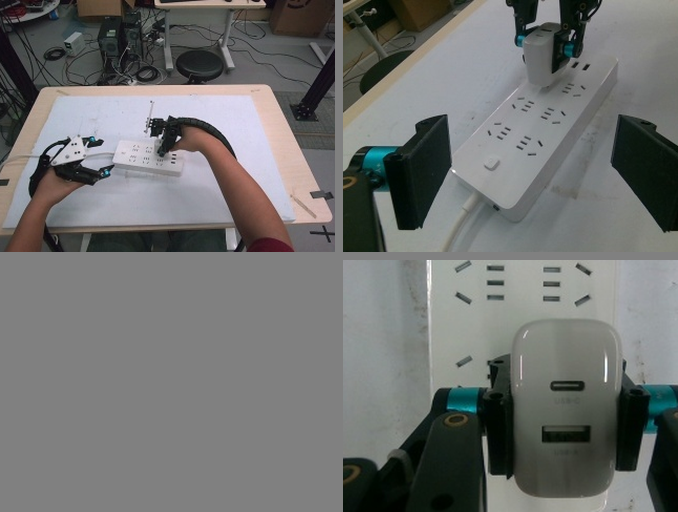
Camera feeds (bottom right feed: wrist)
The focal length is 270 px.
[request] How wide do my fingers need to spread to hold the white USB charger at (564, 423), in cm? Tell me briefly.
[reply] Width-wise, the white USB charger at (564, 423) comes in at 2.6 cm.
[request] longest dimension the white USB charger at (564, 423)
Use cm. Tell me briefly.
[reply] The span of the white USB charger at (564, 423) along its longest direction is 4.5 cm.
